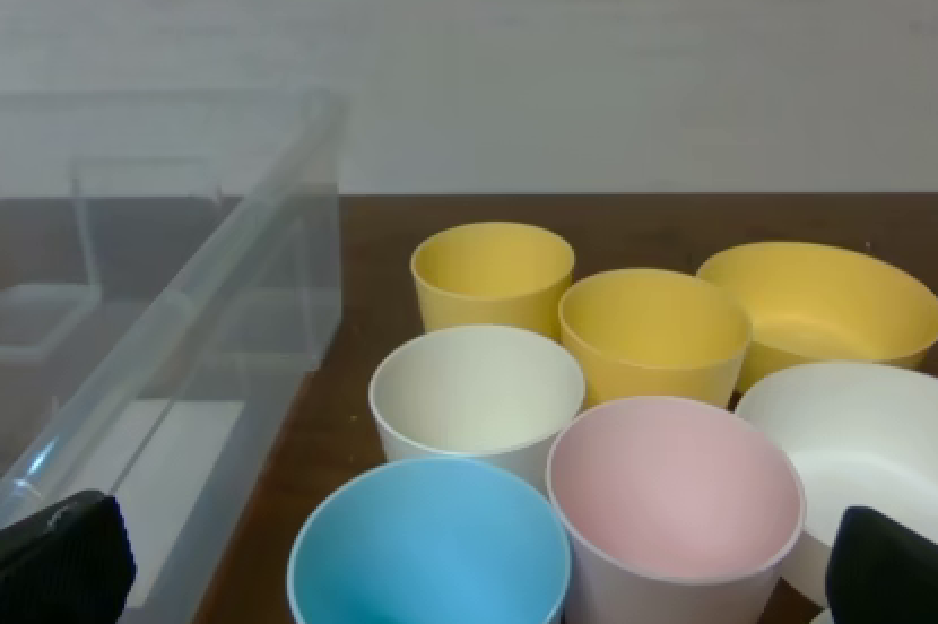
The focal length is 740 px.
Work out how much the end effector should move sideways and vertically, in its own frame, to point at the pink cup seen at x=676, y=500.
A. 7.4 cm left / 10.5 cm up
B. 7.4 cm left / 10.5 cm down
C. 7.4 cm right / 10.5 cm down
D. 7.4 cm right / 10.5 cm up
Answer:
C. 7.4 cm right / 10.5 cm down
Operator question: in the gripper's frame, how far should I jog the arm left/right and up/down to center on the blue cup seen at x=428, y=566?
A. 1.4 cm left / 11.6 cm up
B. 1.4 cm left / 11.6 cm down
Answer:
B. 1.4 cm left / 11.6 cm down
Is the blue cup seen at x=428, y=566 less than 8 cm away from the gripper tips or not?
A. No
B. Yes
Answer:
A. No
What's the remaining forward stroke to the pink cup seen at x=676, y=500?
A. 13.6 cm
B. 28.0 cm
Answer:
A. 13.6 cm
